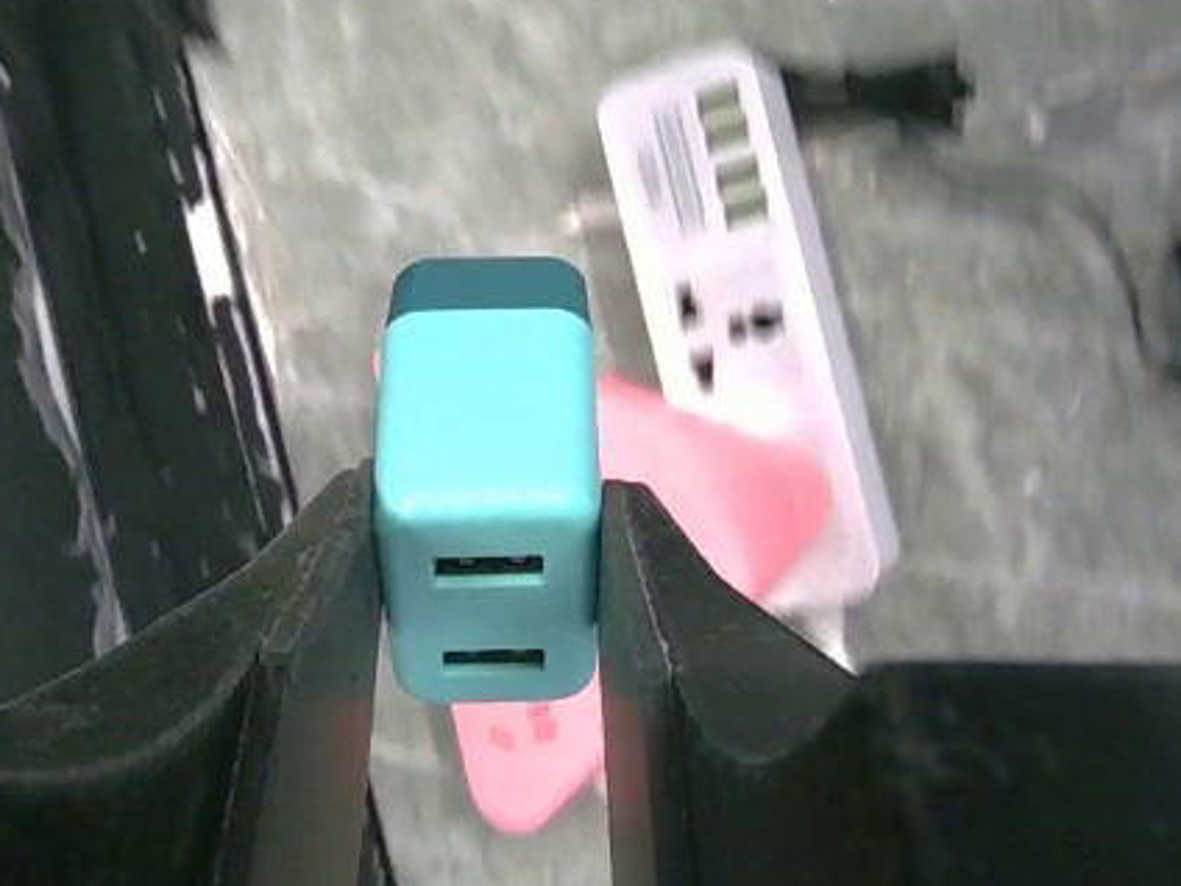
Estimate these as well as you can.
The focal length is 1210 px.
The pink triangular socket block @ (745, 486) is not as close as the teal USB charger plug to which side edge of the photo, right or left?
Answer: left
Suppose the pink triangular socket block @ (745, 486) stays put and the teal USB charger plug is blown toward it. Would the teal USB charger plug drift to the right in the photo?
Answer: yes
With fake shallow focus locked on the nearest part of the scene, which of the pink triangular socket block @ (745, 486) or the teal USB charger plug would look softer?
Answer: the pink triangular socket block
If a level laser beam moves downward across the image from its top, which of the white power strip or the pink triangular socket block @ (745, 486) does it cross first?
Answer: the white power strip
